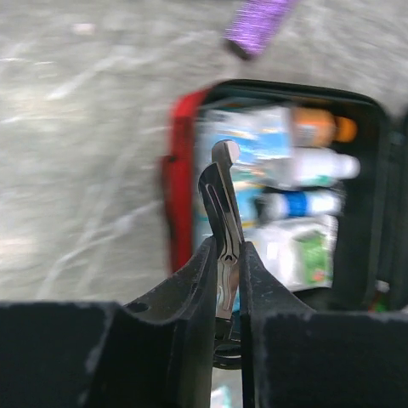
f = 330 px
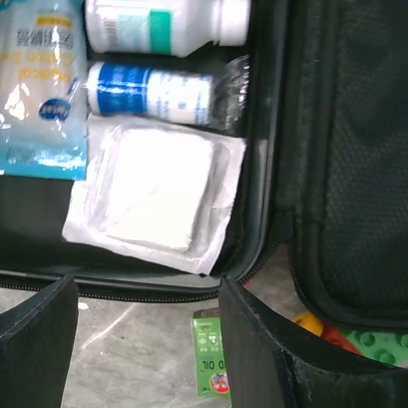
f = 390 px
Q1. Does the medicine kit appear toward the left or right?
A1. Right.

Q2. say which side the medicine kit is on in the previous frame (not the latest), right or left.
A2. Right.

